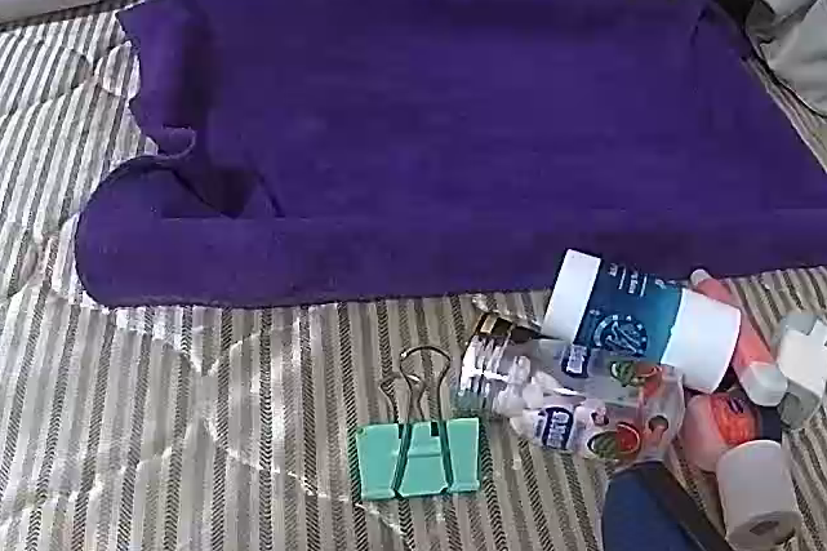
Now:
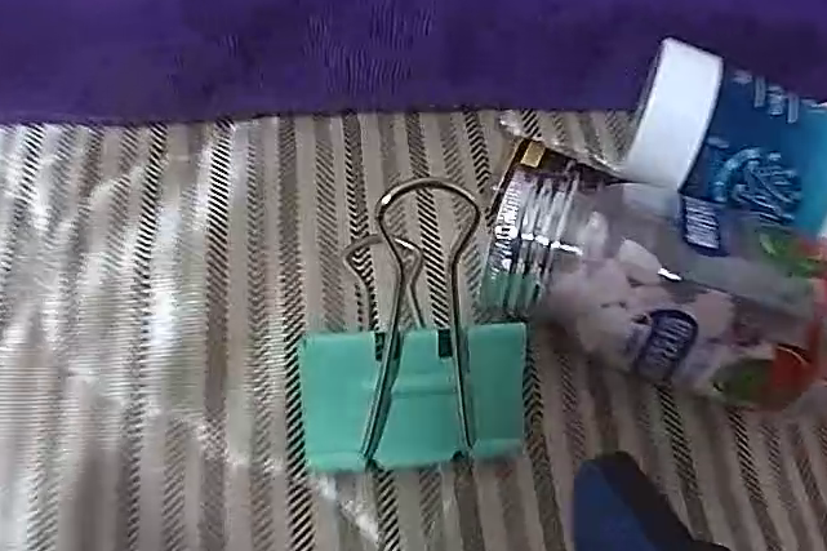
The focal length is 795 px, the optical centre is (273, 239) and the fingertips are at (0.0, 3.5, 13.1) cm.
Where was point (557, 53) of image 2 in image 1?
[513, 256]
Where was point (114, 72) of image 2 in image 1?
[239, 280]
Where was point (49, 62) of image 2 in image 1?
[199, 273]
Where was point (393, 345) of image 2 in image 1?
[407, 430]
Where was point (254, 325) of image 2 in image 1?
[330, 423]
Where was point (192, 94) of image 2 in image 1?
[286, 291]
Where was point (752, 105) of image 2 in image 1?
[617, 288]
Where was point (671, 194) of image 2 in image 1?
[567, 343]
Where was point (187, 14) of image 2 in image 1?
[284, 245]
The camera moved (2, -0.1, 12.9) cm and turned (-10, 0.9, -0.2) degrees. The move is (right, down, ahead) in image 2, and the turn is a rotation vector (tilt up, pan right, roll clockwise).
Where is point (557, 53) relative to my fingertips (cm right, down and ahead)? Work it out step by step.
Same point in image 1: (513, 256)
Lens distortion: too large to triangulate
Depth by eye ≈ 18.2 cm
Right of the camera ≈ 7.0 cm
Down from the camera ≈ -4.6 cm
From the fingertips = (right, down, depth) − fingertips = (7.0, -4.6, 18.2) − (0.0, 3.5, 13.1) = (7.0, -8.1, 5.1) cm
If I closed now, would that point be between the fingertips? no
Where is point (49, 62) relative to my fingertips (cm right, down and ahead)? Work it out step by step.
Same point in image 1: (199, 273)
Lens distortion: too large to triangulate
Depth by eye ≈ 17.7 cm
Right of the camera ≈ -5.2 cm
Down from the camera ≈ -4.1 cm
From the fingertips = (right, down, depth) − fingertips = (-5.2, -4.1, 17.7) − (0.0, 3.5, 13.1) = (-5.2, -7.6, 4.6) cm
If I closed now, would that point be between the fingertips? no
